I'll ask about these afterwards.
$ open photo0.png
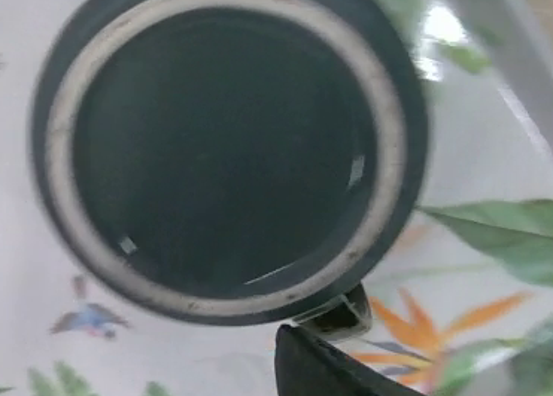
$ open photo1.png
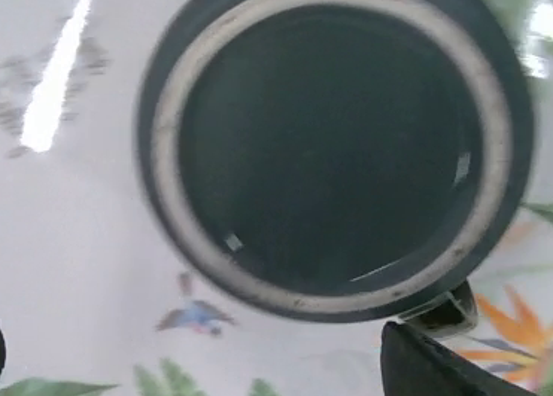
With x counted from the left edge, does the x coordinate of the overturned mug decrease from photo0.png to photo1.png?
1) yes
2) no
2) no
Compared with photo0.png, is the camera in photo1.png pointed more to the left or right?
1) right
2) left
2) left
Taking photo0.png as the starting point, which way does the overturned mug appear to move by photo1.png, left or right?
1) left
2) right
2) right
